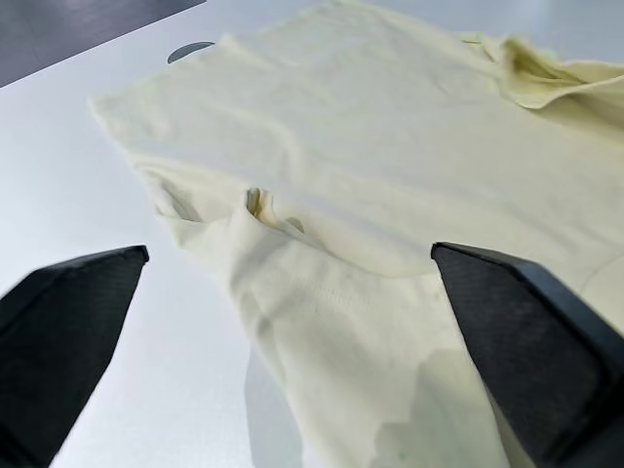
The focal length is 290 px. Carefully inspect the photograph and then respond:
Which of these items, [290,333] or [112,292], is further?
[290,333]

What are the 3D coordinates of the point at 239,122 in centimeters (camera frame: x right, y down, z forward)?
(-6.2, -10.8, 25.5)

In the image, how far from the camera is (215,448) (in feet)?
0.393

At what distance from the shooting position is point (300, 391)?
121mm

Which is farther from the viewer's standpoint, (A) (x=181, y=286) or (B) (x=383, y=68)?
(B) (x=383, y=68)

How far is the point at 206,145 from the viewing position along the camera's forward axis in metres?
0.241

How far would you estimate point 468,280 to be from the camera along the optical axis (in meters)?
0.081

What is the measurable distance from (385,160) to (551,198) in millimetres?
100

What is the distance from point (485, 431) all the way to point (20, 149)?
406 millimetres

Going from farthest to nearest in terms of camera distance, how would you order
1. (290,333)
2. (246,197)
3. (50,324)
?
(246,197) → (290,333) → (50,324)

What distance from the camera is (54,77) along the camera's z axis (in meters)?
0.360

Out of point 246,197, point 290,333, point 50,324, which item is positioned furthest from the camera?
point 246,197

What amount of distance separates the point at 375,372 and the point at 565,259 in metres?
0.113

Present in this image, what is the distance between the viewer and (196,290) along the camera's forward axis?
0.525ft

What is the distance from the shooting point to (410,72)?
27.1 centimetres

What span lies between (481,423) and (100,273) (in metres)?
0.134

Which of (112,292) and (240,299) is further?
(240,299)

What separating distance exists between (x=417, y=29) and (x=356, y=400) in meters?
0.374

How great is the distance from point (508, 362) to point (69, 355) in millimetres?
98

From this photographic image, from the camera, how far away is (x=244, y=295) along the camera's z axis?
0.472 feet

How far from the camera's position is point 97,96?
0.317 metres

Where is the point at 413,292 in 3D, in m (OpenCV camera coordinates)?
(0.050, 0.022, 0.143)

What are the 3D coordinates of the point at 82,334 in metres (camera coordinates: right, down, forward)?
(-0.054, 0.021, 0.070)
